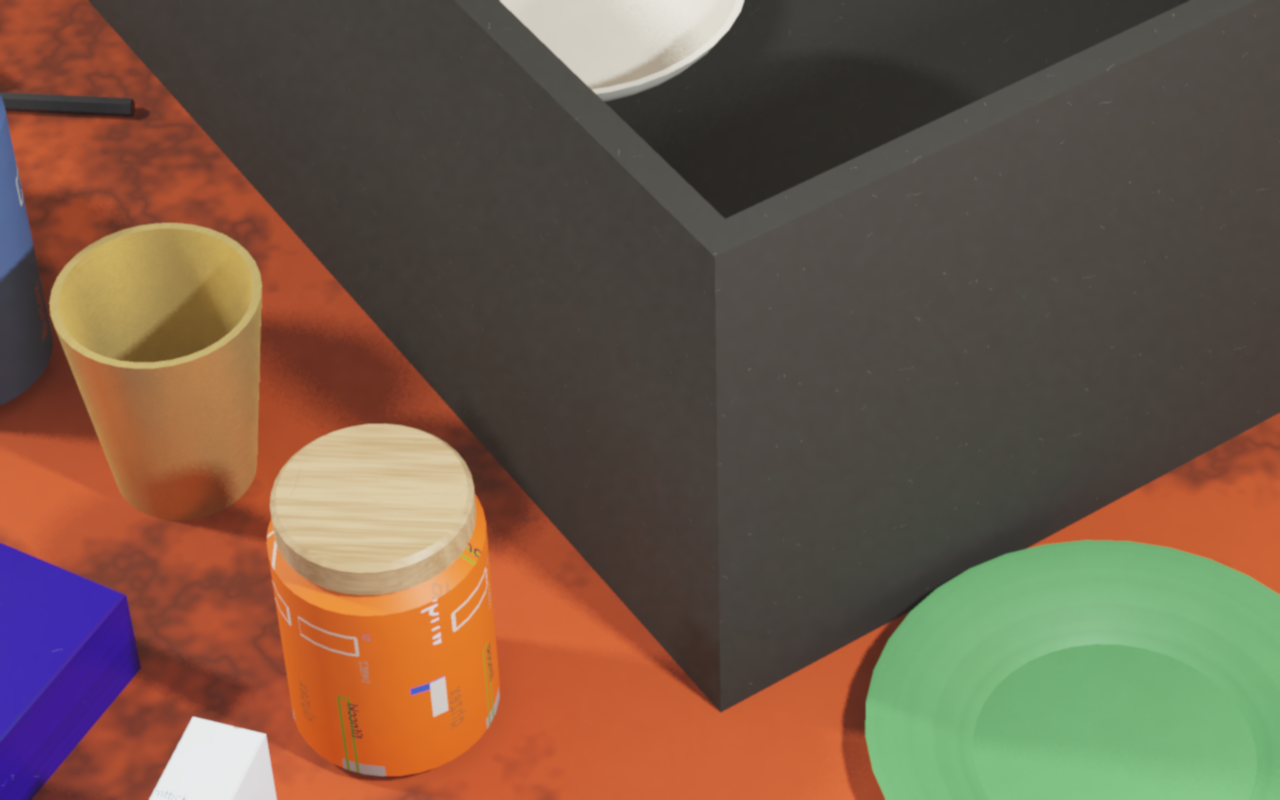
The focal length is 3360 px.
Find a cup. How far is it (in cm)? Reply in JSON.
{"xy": [179, 406], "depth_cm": 120.8}
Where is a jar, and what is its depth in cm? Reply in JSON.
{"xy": [384, 599], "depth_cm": 110.6}
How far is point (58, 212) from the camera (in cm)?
138.6
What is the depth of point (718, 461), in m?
1.099
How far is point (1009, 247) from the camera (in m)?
1.120
